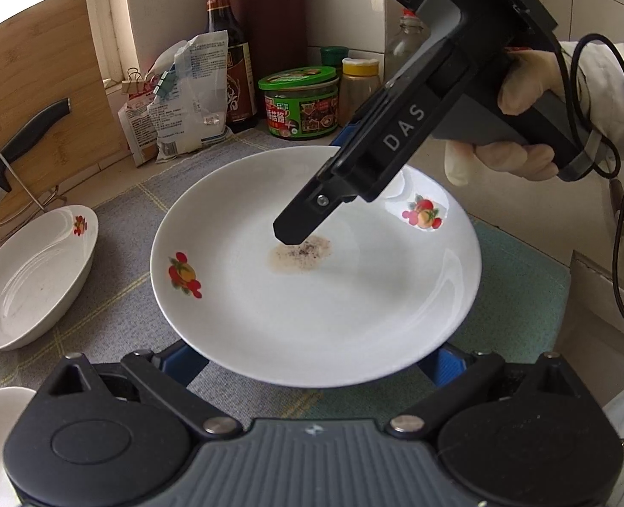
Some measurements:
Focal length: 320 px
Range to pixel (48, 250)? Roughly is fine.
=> 10 inches
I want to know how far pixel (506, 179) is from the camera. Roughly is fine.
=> 12 inches
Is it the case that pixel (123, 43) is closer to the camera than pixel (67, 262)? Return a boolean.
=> false
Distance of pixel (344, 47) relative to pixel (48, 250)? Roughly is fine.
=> 18 inches
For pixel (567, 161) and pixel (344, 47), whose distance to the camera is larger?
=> pixel (344, 47)
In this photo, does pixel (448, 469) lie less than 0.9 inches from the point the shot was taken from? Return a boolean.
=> false
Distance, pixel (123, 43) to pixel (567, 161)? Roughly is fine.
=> 23 inches
